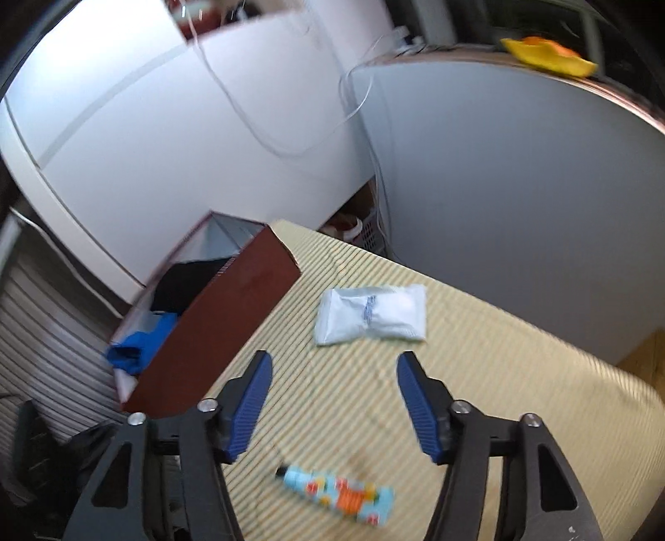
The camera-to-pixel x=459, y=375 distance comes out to 21.9 centimeters.
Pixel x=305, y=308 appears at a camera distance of 33.5 centimeters.
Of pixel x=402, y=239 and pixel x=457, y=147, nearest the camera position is pixel x=457, y=147.
